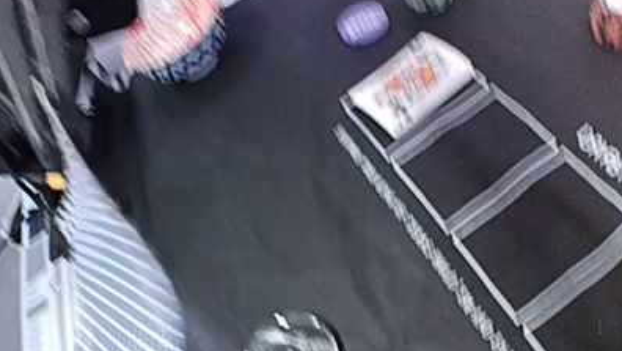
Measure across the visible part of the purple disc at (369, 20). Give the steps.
Actual span ~ 4.8 cm
Edge pixels: (338, 32), (387, 15)
Span in pixels = sqrt((387 - 338)**2 + (32 - 15)**2) = 52 px
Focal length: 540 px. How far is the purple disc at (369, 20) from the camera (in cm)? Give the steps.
Depth = focal length * actual span / span in pixels = 540 * 4.8 / 52 = 49.8 cm
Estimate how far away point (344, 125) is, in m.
0.414
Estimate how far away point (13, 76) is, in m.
0.132
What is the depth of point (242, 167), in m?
0.442
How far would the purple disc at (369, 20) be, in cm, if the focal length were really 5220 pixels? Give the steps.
Depth = focal length * actual span / span in pixels = 5220 * 4.8 / 52 = 481.8 cm
